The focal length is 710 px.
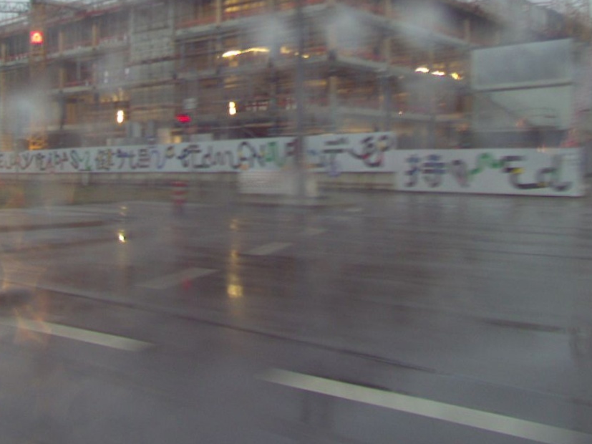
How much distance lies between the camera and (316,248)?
1182 centimetres

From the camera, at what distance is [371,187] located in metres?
38.4

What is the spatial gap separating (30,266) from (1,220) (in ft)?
4.08

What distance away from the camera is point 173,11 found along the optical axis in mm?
60599

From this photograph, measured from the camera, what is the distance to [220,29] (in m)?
57.4

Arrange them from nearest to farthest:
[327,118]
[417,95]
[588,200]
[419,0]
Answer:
[588,200]
[327,118]
[419,0]
[417,95]

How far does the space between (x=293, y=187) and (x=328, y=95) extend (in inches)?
964

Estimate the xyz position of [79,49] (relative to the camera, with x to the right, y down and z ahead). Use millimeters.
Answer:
(-21592, -16636, 68120)

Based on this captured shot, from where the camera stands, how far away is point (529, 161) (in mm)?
33156

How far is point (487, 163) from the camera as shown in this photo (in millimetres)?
34269

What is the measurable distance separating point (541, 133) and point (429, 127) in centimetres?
1680

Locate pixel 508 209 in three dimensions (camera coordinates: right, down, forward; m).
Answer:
(9.43, -0.62, 33.77)

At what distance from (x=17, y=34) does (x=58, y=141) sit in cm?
1222

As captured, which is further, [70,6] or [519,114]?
[70,6]

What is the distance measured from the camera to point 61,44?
6967 cm

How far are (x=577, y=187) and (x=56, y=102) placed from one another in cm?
5387

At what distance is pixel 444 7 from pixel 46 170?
3896 cm

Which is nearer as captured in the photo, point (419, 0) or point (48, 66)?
point (419, 0)

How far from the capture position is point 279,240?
12.8 m

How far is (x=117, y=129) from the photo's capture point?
64738 mm

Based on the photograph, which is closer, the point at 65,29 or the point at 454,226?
the point at 454,226

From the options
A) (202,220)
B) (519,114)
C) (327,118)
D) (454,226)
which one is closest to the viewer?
(202,220)

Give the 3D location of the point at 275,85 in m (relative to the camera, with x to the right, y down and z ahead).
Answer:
(-1.57, -10.25, 54.92)
